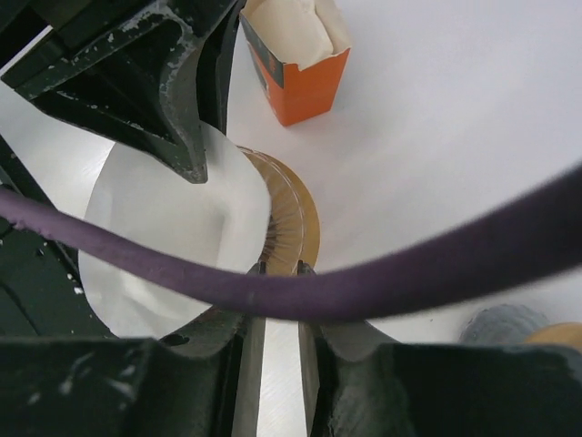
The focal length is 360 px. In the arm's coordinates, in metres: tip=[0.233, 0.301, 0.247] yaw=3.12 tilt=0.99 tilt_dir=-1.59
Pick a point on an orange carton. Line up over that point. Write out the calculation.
Orange carton: pixel (297, 38)
Going straight down, the gripper lands at: (282, 267)
Error right in the image ≈ 0.011 m
Error up in the image ≈ 0.194 m
Image right, in the arm's axes = (cos(yaw), sin(yaw)) = (cos(3.12), sin(3.12)) = (-1.000, 0.022)
Image up, in the arm's axes = (-sin(yaw), cos(yaw)) = (-0.022, -1.000)
Move = error right × image right + error up × image up = 0.011 × (-1.000, 0.022) + 0.194 × (-0.022, -1.000) = (-0.015, -0.194) m
Target = tip + move = (0.233, 0.301) + (-0.015, -0.194) = (0.218, 0.107) m
Length of the move = √((-0.015)² + (-0.194)²) = 0.195 m
Lined up already (within 0.02 m)? 0.195 ≥ 0.02, so no
